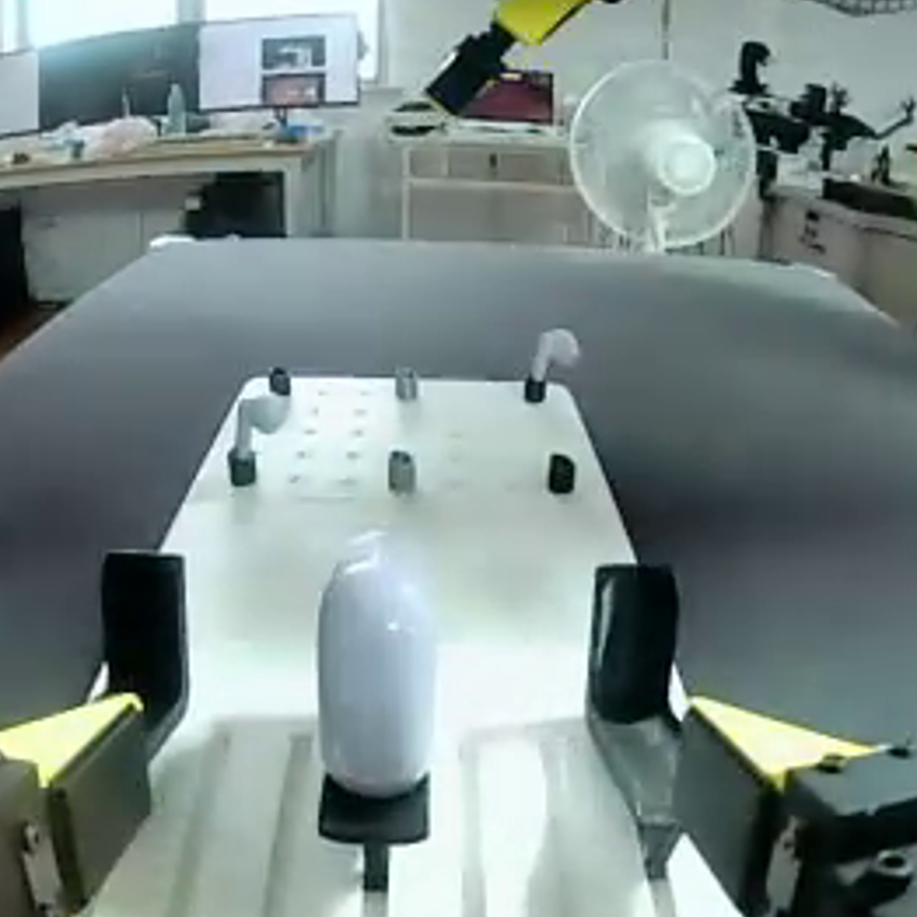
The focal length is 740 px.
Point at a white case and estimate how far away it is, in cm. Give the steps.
Position in the image: (379, 652)
Edges: (316, 666), (435, 666)
Apparent size = 435 - 316 = 119 px
Physical size ≈ 2.1 cm
Depth = focal length * physical size / apparent size = 740 * 2.1 / 119 = 13.1 cm
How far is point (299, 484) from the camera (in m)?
0.27
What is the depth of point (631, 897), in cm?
12.5
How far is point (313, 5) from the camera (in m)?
2.49
